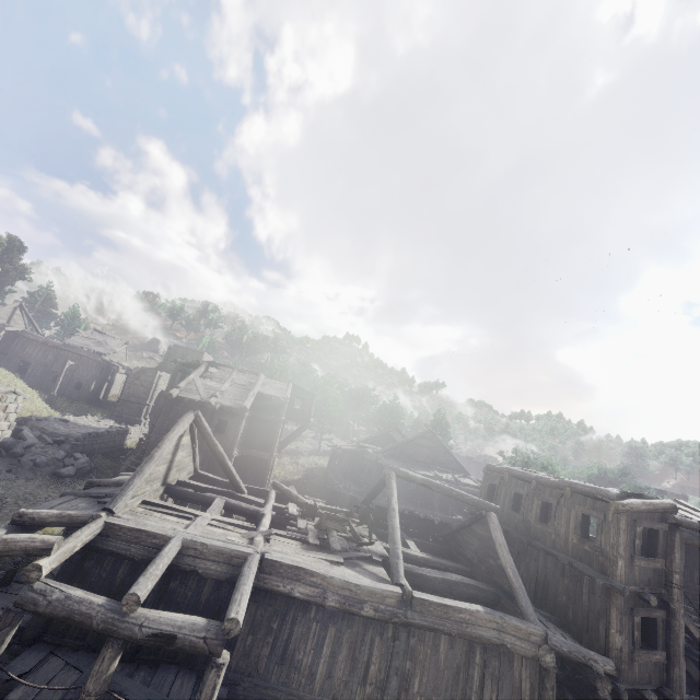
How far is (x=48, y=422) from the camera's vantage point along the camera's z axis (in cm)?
2553

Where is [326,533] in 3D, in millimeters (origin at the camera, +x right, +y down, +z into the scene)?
(-938, 7308, 13961)

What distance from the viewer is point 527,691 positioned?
10344 mm

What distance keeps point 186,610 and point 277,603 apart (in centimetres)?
246

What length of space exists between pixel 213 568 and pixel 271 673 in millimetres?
3217

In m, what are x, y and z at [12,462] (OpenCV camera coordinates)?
(-19.24, 6.39, 19.95)

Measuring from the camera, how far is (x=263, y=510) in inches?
589

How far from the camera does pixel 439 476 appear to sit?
1086 inches

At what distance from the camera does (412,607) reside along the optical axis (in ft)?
34.6

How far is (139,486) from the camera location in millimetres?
11578

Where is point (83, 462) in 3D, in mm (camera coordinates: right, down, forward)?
(-17204, 7242, 22609)

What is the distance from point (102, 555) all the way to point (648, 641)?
17880 mm

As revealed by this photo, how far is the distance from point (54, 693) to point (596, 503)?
56.6ft

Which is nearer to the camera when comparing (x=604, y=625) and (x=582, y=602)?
(x=604, y=625)

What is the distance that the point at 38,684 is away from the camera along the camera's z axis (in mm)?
7910

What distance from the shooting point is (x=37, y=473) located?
20344mm

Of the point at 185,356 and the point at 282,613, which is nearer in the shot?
the point at 282,613

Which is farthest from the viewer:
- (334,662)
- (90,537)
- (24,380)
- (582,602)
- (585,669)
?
(24,380)

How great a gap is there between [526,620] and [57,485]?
24.4 meters

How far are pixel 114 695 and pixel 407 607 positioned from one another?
7.45 m

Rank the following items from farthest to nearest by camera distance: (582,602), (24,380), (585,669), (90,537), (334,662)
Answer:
(24,380)
(582,602)
(585,669)
(334,662)
(90,537)

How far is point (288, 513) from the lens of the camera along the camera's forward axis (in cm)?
1508
